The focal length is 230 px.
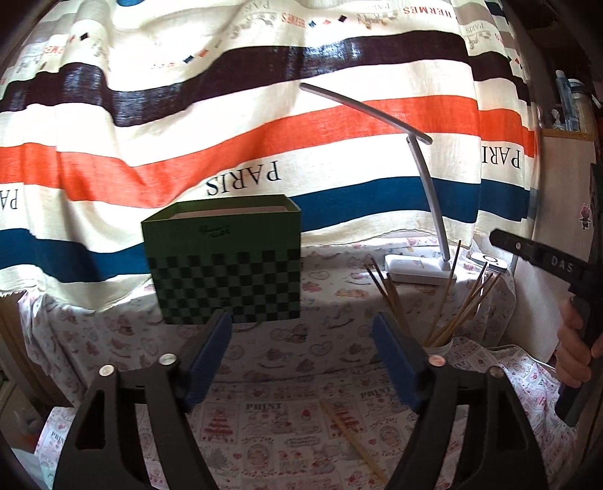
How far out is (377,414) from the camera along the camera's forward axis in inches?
10.37

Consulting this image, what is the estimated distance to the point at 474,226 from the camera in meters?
0.305

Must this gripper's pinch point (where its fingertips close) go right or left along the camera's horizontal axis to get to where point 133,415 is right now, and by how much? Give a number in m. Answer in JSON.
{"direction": "left", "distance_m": 0.059}

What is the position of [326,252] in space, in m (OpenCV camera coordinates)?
(0.047, 0.002, 0.405)

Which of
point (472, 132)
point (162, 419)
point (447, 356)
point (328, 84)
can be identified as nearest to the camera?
point (162, 419)

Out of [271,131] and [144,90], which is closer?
[144,90]

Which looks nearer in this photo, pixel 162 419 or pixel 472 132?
pixel 162 419

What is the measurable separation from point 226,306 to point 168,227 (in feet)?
0.358

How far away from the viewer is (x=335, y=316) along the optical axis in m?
0.314

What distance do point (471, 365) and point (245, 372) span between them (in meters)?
0.418

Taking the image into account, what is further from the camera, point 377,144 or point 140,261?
point 377,144

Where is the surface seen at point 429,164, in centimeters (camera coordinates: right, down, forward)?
(21.5, -14.5, 32.4)

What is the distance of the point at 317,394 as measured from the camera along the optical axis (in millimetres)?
310

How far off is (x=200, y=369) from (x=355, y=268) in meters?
0.366

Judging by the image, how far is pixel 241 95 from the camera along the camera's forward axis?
241mm

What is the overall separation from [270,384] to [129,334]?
9.26 inches

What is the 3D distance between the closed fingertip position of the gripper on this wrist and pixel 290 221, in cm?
12.0

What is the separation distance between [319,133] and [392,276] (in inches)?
10.37

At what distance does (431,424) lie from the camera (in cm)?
4.2

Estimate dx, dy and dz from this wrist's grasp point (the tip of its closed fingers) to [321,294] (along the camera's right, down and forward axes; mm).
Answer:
(31, 27, 199)

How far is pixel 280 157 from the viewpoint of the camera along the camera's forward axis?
0.361 metres

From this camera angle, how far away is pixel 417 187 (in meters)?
0.364

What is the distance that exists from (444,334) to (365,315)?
131 mm

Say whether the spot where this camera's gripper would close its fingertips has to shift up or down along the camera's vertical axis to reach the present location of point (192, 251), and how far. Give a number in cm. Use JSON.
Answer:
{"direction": "up", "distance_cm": 3.5}

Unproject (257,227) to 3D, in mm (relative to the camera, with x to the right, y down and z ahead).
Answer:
(-42, -24, 226)

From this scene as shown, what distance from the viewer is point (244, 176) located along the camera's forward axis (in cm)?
35.8

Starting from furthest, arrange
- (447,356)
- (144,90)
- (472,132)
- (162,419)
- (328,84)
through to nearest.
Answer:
1. (447,356)
2. (328,84)
3. (472,132)
4. (144,90)
5. (162,419)
